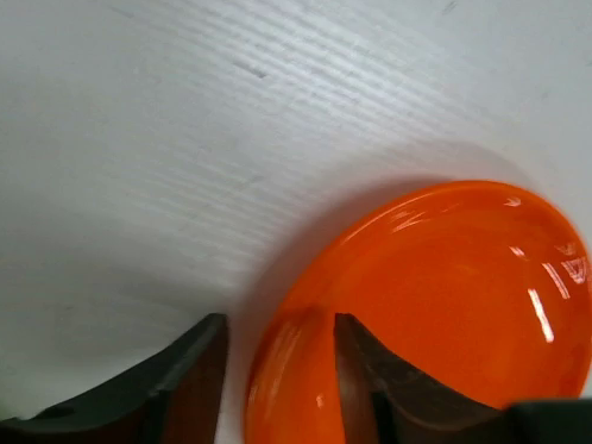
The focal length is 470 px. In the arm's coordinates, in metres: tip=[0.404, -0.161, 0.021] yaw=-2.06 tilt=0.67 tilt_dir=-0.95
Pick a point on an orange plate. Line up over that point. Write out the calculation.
Orange plate: at (467, 275)
Where the gripper would land: (273, 317)
Error right in the image: about 0.075 m
Error up in the image: about 0.007 m
Image right, in the arm's axes = (cos(yaw), sin(yaw)) = (cos(-2.06), sin(-2.06)) = (-0.470, -0.883)
Image up, in the arm's axes = (-sin(yaw), cos(yaw)) = (0.883, -0.470)
Move = error right * image right + error up * image up = 0.075 * (-0.470, -0.883) + 0.007 * (0.883, -0.470) = (-0.029, -0.070) m
Goal = tip + move = (0.404, -0.161) + (-0.029, -0.070) = (0.375, -0.231) m
Distance to move = sqrt((-0.029)^2 + (-0.070)^2) = 0.076 m
Already lined up (within 0.02 m)? 0.076 >= 0.02, so no
